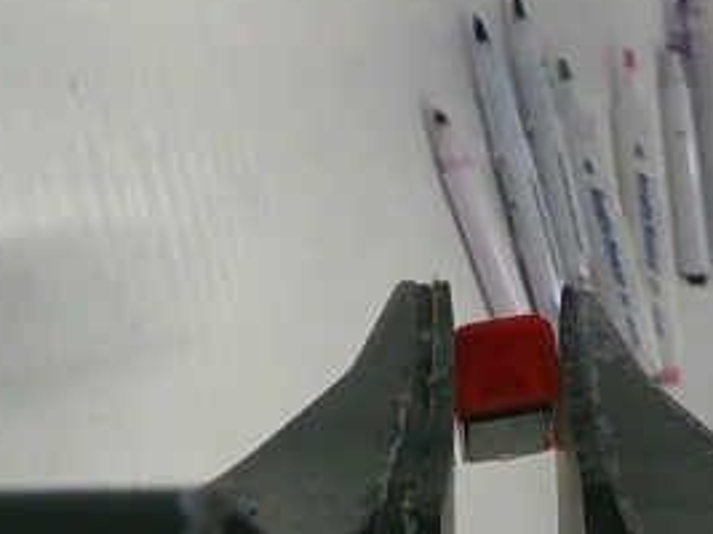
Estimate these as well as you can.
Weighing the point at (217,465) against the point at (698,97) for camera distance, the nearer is the point at (217,465).
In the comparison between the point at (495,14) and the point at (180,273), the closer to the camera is the point at (180,273).
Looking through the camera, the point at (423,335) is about 4.8 in away.
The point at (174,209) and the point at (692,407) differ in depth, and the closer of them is the point at (174,209).
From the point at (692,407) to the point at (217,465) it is 8.2 in.
